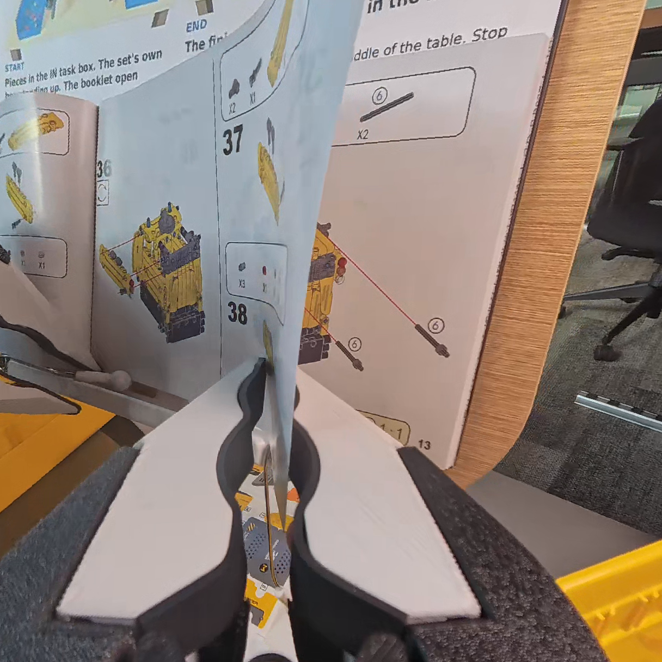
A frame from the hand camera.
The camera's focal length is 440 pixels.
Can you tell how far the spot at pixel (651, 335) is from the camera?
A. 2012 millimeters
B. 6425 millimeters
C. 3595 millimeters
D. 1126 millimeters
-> A.
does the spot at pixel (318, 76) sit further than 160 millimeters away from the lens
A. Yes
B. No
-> B.
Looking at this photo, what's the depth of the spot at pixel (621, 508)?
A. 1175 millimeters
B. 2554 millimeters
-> A.
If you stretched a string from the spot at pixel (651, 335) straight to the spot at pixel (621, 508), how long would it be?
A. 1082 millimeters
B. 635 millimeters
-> A.
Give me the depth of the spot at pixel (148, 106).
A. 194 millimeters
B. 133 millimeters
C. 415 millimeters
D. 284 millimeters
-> A.
